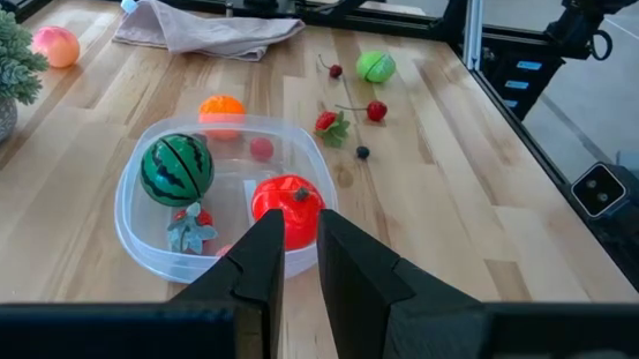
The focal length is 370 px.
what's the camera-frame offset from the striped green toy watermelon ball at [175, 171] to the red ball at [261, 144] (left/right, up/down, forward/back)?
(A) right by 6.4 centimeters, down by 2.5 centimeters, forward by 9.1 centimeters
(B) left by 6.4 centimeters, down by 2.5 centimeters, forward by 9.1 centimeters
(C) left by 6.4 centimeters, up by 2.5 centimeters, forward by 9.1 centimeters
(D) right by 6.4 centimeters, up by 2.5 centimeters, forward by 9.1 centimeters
D
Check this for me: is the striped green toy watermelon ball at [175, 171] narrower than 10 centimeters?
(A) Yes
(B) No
A
